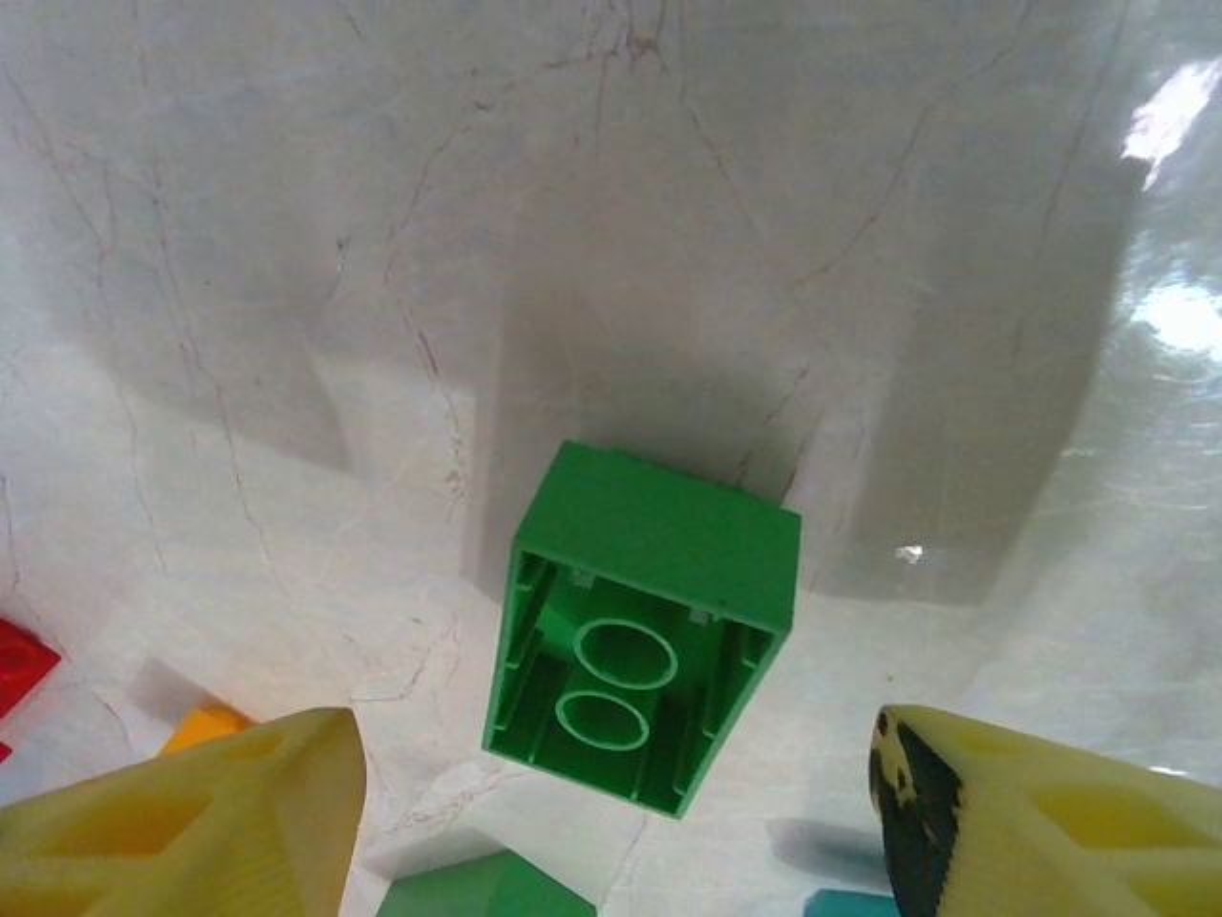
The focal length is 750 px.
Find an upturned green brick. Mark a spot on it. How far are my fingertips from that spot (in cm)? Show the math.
Where the fingertips would meet: at (614, 744), depth ≈ 9.3 cm
Upturned green brick: at (640, 621), depth ≈ 8.8 cm
Ahead = object depth - fingertip depth = 8.8 - 9.3 = -0.5 cm
Right of the fingertips ≈ 0.3 cm
Down from the fingertips ≈ -1.6 cm
Total distance = √(ahead² + right² + down²) = √((-0.5)² + 0.3² + (-1.6)²) = 1.7 cm
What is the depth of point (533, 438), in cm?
10.4
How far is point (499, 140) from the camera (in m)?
0.080
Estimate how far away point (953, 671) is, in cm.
11.0
